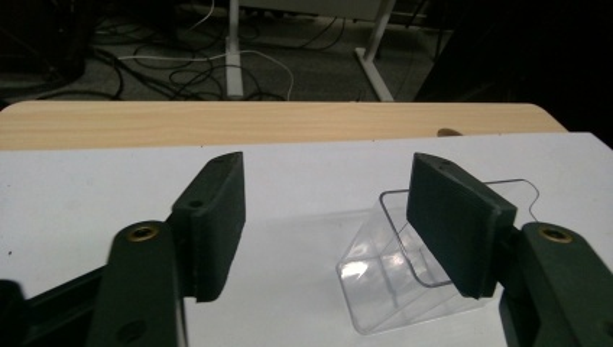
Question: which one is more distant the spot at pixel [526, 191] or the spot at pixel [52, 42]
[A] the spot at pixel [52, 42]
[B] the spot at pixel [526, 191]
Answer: [A] the spot at pixel [52, 42]

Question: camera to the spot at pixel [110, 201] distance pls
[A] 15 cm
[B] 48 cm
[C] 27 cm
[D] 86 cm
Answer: [C] 27 cm

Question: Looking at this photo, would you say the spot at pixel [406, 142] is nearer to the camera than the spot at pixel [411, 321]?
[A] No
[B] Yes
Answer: [A] No

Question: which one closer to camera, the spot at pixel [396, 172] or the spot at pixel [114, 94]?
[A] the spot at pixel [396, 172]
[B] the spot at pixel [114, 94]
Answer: [A] the spot at pixel [396, 172]

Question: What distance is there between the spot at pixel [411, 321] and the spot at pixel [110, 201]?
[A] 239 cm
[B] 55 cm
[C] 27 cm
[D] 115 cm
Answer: [C] 27 cm

